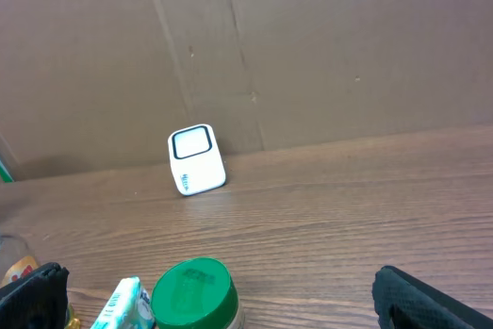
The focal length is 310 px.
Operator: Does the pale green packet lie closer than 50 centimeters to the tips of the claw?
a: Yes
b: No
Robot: a: Yes
